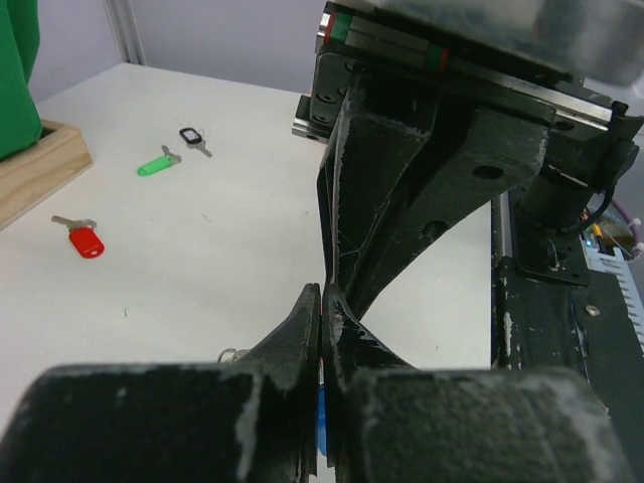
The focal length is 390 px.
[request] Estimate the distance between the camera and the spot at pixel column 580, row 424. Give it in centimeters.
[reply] About 3.1 cm
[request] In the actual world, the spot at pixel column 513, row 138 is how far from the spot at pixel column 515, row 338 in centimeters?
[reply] About 28.9 cm
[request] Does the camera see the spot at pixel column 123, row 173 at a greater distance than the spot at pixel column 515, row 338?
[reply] Yes
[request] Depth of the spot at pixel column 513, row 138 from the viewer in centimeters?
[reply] About 9.4 cm
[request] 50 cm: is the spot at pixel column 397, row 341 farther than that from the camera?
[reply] No
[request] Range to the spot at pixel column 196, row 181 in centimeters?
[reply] About 48.0 cm
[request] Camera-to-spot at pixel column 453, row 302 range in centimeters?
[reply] About 36.4 cm
